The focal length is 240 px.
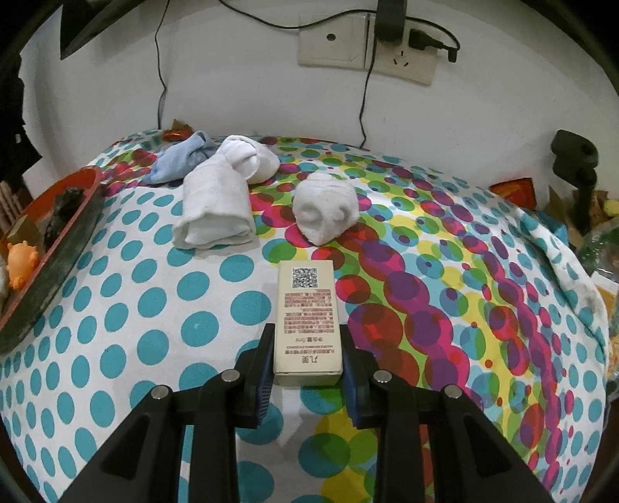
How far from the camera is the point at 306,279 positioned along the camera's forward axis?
0.389 feet

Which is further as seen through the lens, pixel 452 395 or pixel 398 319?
pixel 398 319

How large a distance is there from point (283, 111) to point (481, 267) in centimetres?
31.4

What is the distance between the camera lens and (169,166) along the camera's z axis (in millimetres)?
221

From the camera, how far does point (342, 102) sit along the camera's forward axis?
0.257 m

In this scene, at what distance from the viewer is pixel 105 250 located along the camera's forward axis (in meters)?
0.169

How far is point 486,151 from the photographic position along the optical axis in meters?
0.228

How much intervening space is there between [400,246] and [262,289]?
0.112m

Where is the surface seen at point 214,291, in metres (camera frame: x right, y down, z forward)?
(-0.059, 0.016, 0.148)

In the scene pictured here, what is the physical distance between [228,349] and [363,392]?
0.266 ft

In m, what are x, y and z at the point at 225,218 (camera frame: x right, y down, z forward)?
(-0.052, -0.032, 0.149)

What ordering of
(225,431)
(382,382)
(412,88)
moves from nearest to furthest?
(225,431)
(382,382)
(412,88)

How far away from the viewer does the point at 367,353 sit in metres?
0.095

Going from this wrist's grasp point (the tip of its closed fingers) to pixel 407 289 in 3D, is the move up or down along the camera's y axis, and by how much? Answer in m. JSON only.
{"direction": "up", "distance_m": 0.021}

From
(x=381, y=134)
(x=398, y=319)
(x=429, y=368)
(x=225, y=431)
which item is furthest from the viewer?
(x=381, y=134)

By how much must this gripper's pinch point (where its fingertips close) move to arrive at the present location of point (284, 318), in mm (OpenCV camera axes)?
(-10, -13, -23)

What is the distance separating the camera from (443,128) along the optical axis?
0.770 ft

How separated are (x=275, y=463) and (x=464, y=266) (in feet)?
0.631

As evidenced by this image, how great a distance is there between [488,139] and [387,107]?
5.80 inches

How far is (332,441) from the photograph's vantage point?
3.64 inches

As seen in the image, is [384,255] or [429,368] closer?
[429,368]

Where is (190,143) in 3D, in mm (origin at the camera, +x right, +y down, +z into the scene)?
(-123, -133, 210)

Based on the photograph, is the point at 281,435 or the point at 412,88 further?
the point at 412,88

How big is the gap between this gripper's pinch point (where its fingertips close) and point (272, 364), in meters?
0.038

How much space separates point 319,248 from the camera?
17.3 cm

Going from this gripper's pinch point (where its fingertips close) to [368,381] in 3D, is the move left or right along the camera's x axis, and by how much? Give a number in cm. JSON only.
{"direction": "right", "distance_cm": 2.2}

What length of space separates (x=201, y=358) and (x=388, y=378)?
0.099m
